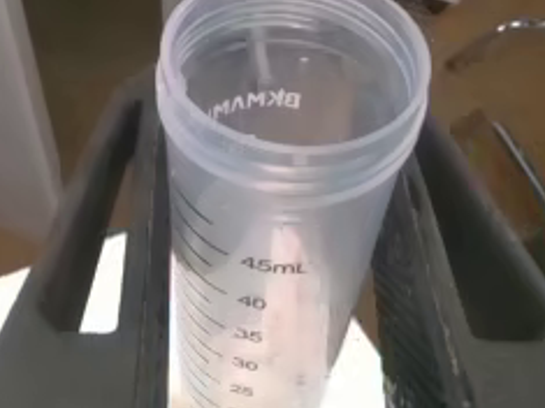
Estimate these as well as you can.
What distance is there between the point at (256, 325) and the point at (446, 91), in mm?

about 1386 mm

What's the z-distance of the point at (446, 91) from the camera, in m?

about 1.443 m

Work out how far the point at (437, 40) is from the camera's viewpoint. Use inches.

about 60.5 in

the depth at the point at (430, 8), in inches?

about 63.0 in

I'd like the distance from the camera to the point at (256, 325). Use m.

about 0.117 m

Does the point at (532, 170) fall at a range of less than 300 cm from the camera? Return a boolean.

true

